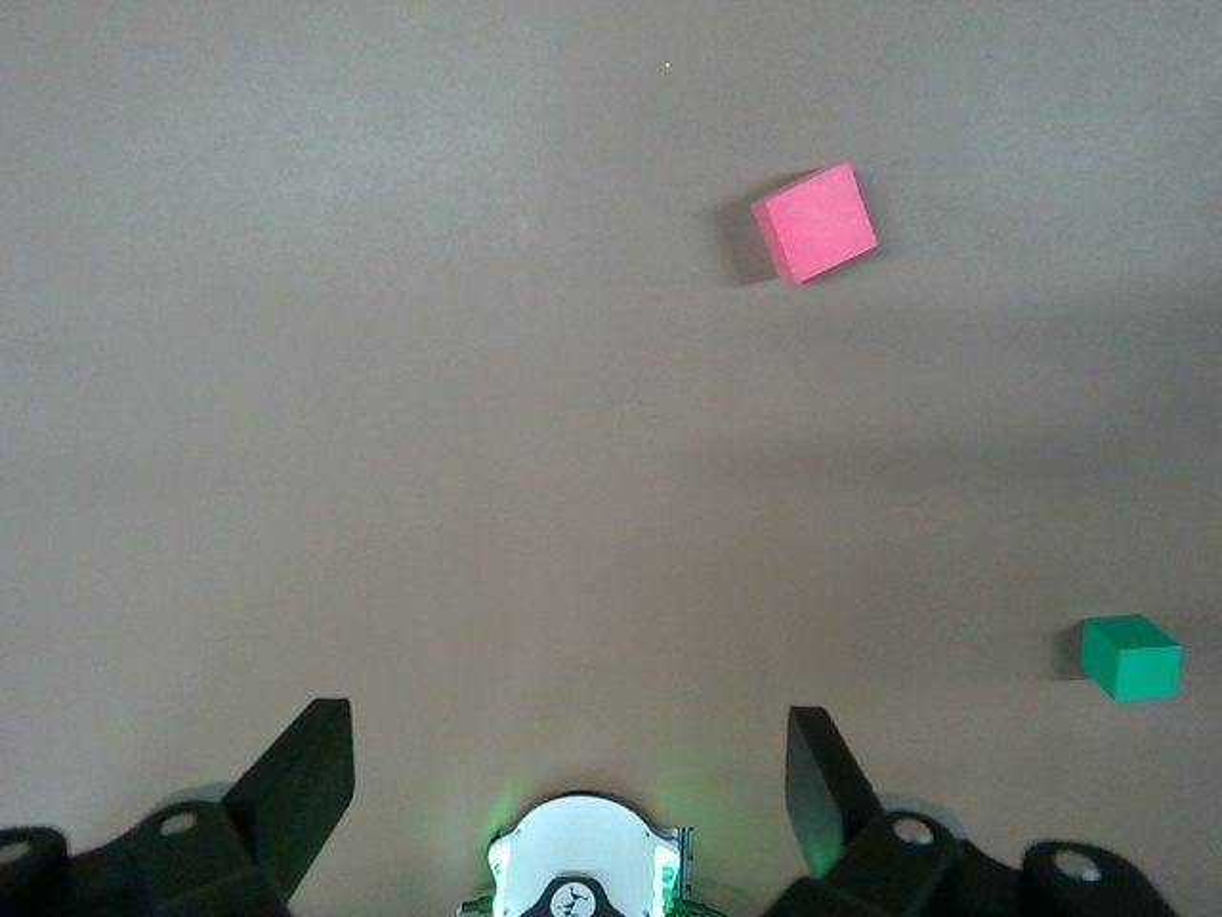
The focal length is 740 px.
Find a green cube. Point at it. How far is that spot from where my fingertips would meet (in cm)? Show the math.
Where the fingertips would meet: at (570, 746), depth ≈ 16.4 cm
Green cube: at (1131, 658), depth ≈ 60.1 cm
Ahead = object depth - fingertip depth = 60.1 - 16.4 = 43.7 cm
Right of the fingertips ≈ 43.2 cm
Down from the fingertips ≈ 9.5 cm
Distance = sqrt(ahead^2 + right^2 + down^2) = sqrt(43.7^2 + 43.2^2 + 9.5^2) = 62.2 cm
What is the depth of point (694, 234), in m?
0.551
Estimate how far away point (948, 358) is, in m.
0.575
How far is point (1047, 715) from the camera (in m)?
0.675
